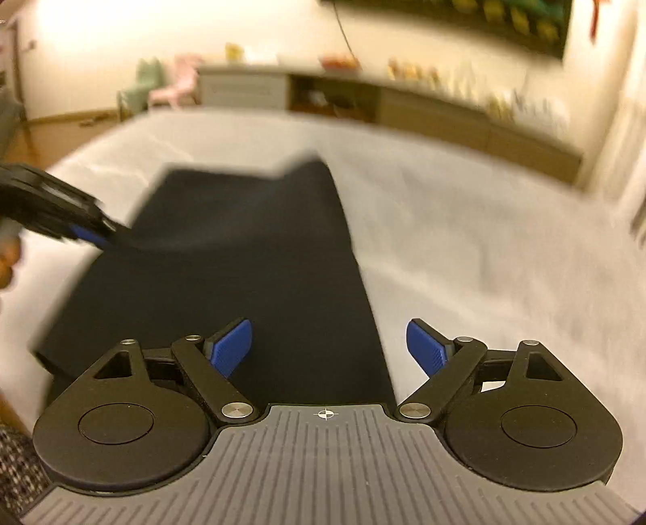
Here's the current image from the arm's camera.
[request] What distance is the spot at pixel (x=225, y=467) from the camera at?
[reply] Its depth is about 43 millimetres.
[request] How far is the spot at pixel (x=76, y=316) from where the picture was taken?
[reply] 158 millimetres, roughly.
[request] Need depth of the spot at pixel (x=395, y=23) from the camera.
[reply] Somewhere near 1349 millimetres.
[request] What's the camera's distance to the spot at pixel (x=429, y=64)?
[reply] Its depth is about 1455 millimetres.
[request] Depth of the spot at pixel (x=477, y=23) from the viewer?
[reply] I'd say 1139 millimetres.
[request] Calculate the distance from the spot at pixel (x=413, y=185) to the spot at pixel (x=429, y=64).
[reply] Best guess: 1547 millimetres.
[request] Tell me which of the spot at pixel (x=287, y=89) and the spot at pixel (x=413, y=185) is more distant from the lens.
[reply] That would be the spot at pixel (x=287, y=89).
